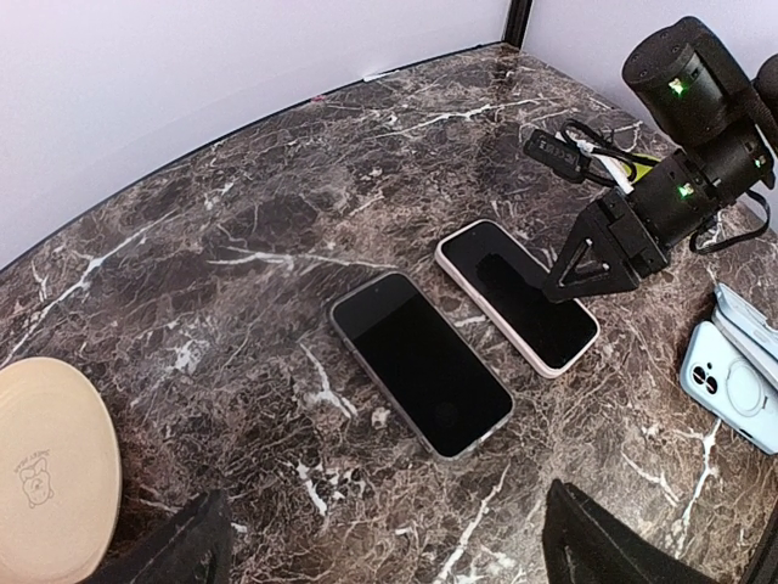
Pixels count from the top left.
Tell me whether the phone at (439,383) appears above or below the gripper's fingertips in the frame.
above
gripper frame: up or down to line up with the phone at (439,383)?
down
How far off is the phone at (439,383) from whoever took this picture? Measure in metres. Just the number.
0.292
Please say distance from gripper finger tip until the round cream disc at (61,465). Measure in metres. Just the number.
0.303
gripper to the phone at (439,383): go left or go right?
right
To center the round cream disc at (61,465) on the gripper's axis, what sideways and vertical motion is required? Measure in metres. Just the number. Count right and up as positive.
[-0.252, -0.134]
